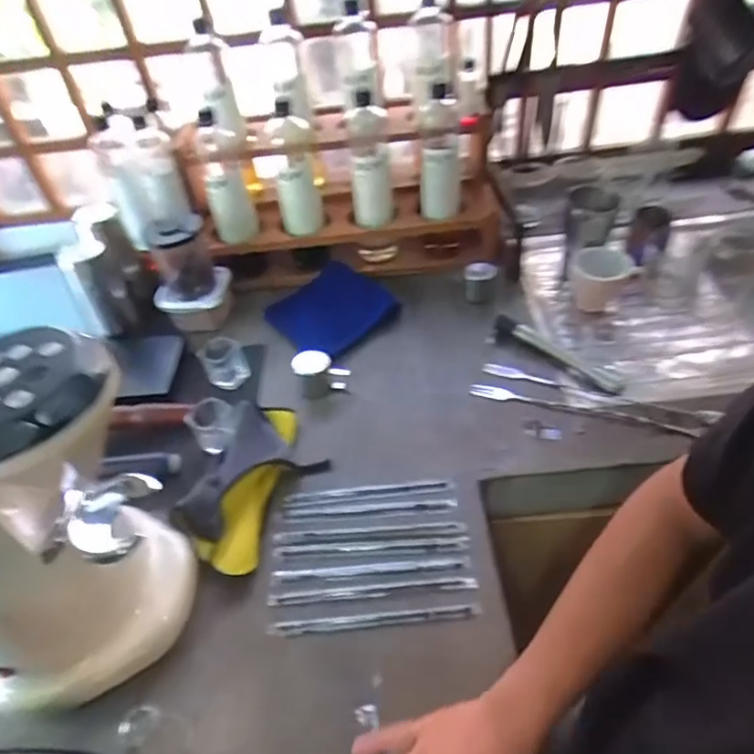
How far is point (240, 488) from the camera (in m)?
0.63
